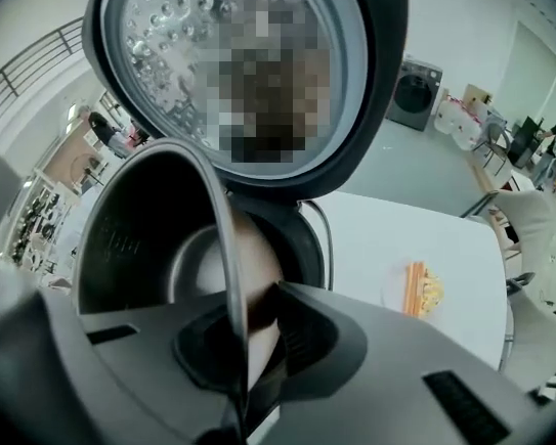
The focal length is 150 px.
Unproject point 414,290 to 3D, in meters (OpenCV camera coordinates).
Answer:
(0.277, 0.144, 0.244)

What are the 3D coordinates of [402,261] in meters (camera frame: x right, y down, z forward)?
(0.295, 0.098, 0.305)

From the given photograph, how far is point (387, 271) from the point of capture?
306mm

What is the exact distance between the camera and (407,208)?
35.9 centimetres

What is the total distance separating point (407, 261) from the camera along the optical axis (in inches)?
11.88

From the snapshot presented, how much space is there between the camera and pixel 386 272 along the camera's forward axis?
0.305m

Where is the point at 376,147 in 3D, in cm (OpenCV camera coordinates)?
(113.4, -84.1, 147.0)

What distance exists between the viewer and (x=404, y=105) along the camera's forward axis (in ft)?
4.327

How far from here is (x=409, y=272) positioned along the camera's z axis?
0.279 m

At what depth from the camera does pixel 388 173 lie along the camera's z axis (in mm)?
1309

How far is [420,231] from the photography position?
0.322 metres

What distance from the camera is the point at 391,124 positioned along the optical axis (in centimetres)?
159.7

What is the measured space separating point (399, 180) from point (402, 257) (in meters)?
1.390
